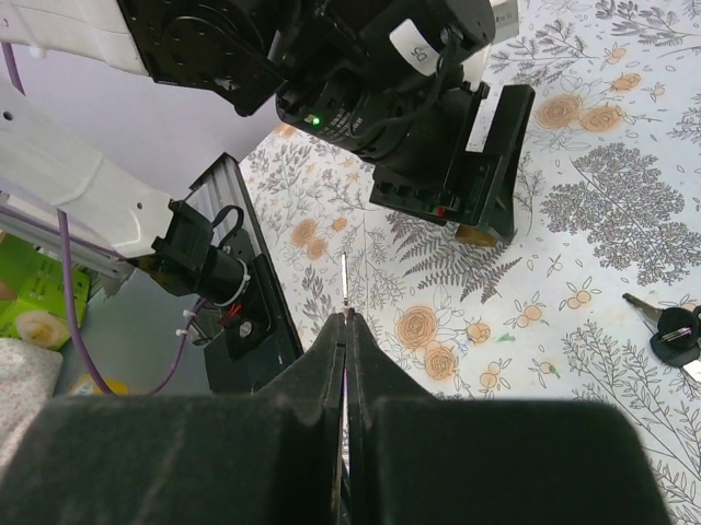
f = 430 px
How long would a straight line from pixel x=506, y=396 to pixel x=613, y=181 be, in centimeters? Close to 18.8 centimetres.
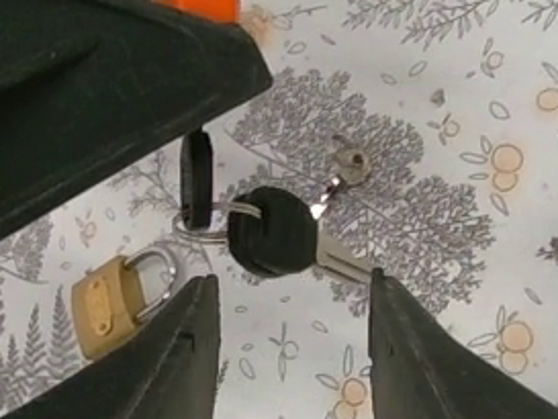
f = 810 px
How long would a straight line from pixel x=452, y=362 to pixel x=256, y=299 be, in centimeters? Close to 21.6 centimetres.
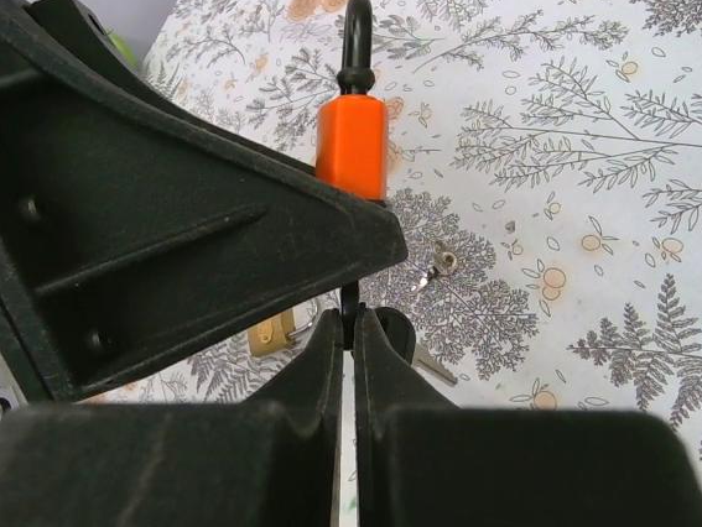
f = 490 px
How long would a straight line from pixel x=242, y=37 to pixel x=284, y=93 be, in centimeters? Close to 11.3 centimetres.
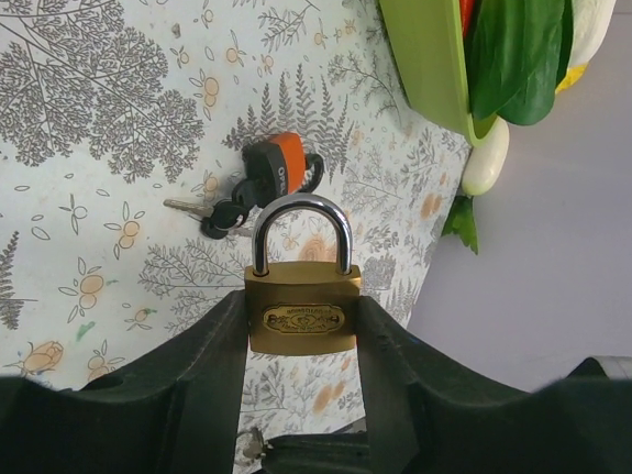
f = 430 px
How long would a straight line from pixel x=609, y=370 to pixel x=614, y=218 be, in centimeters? Close to 55.3 centimetres.
